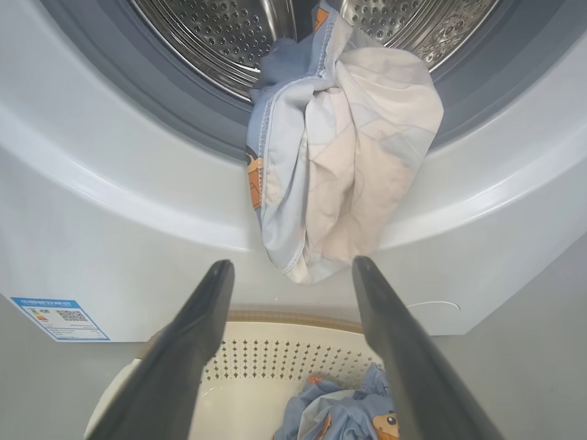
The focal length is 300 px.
At which pixel can you see a pale blue-and-cream garment, and how far away, in centimetres? 337,159, 19 cm
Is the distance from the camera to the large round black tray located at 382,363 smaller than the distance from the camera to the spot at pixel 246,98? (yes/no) not in view
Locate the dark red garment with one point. not visible
Is the steel drum located at 203,31 less than 60 cm from the camera? (yes/no) yes
Are the camera and the spot at pixel 243,292 separated by more than 10 cm? (yes/no) yes
Could you check which is nearer to the camera, the spot at pixel 33,412 or the spot at pixel 546,164? spot at pixel 546,164
